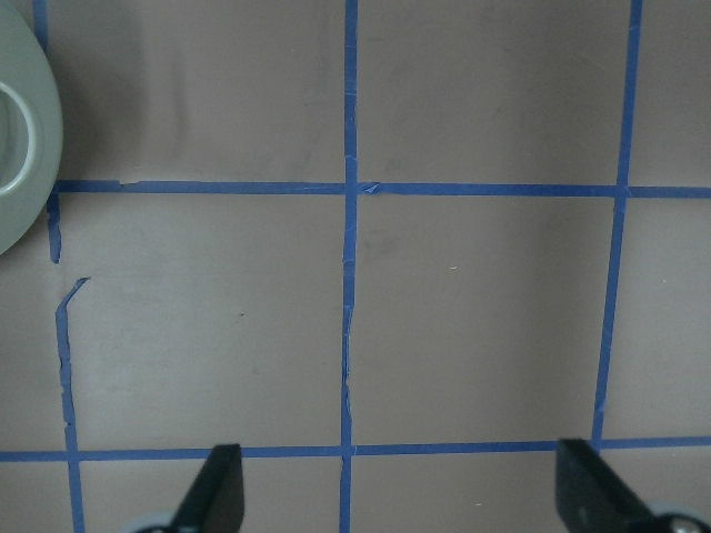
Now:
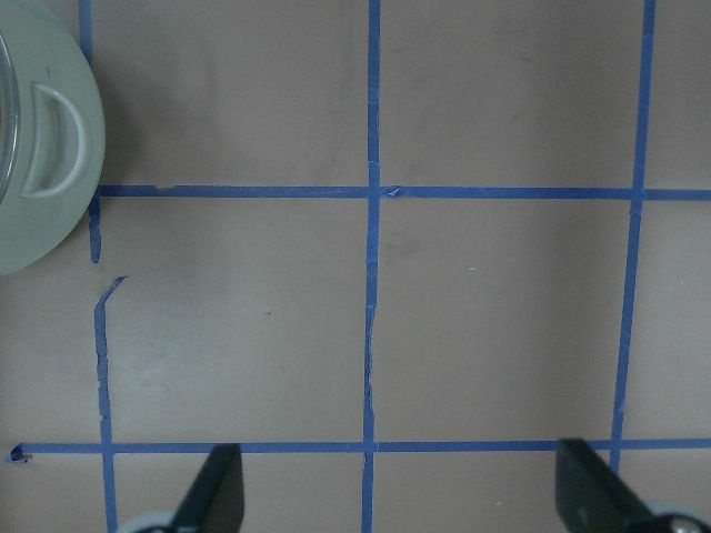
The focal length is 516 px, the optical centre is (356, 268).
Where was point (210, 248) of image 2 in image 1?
[178, 247]
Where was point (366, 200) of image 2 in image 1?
[342, 197]
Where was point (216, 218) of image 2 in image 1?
[184, 215]
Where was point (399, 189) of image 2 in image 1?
[377, 185]
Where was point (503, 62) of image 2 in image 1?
[486, 53]
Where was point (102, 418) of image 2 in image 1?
[67, 424]
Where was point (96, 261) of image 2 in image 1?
[56, 261]
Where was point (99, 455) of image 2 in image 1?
[64, 463]
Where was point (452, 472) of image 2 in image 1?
[432, 474]
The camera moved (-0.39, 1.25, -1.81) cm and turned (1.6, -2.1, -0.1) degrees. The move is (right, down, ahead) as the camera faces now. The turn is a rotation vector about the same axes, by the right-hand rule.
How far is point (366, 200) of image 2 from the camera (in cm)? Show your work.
In image 1: (342, 197)
Lens distortion: small
Without the rotation = (342, 197) rotated by (-1.6, 2.1, 0.1) degrees = (361, 212)
Parallax in y = 212 - 200 = 12 px
Pixels from centre = 212 - 268 = -56 px
Depth = (focal length * move down - pixels from centre * move ahead) / parallax = (516 * 1.25 - (-56) * (-1.81)) / 12 = (645 - 101.36) / 12 = 543.64 / 12 = 45.3 cm
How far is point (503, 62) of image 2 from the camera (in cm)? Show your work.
In image 1: (486, 53)
Lens distortion: small
Without the rotation = (486, 53) rotated by (-1.6, 2.1, 0.1) degrees = (505, 68)
Parallax in y = 68 - 62 = 6 px, too small to triangulate
Estimated depth: about 44.4 cm
